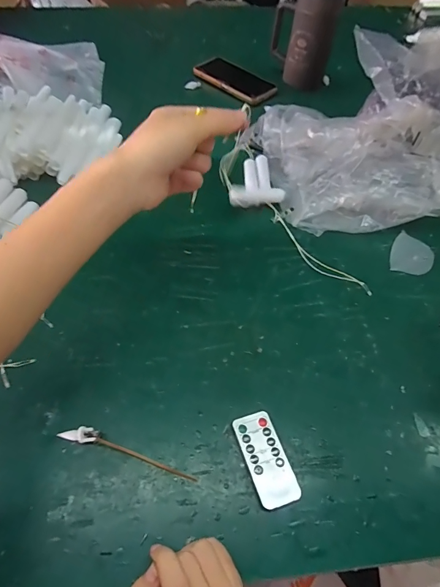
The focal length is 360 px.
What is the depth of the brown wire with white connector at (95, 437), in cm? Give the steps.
Opposite edges: (57, 434), (197, 480)
Physical size parallel to the image plane ≈ 14.1 cm
Apparent size = sqrt((197 - 57)^2 + (480 - 434)^2) = 147 px
Depth = focal length * physical size / apparent size = 360 * 14.1 / 147 = 34.5 cm
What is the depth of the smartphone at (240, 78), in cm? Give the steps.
Opposite edges: (201, 63), (269, 98)
Physical size parallel to the image plane ≈ 15.3 cm
Apparent size = sqrt((269 - 201)^2 + (98 - 63)^2) = 76 px
Depth = focal length * physical size / apparent size = 360 * 15.3 / 76 = 72.5 cm
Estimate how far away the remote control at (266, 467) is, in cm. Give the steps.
Opposite edges: (249, 414), (284, 505)
Physical size parallel to the image plane ≈ 9.3 cm
Apparent size = sqrt((284 - 249)^2 + (505 - 414)^2) = 97 px
Depth = focal length * physical size / apparent size = 360 * 9.3 / 97 = 34.5 cm
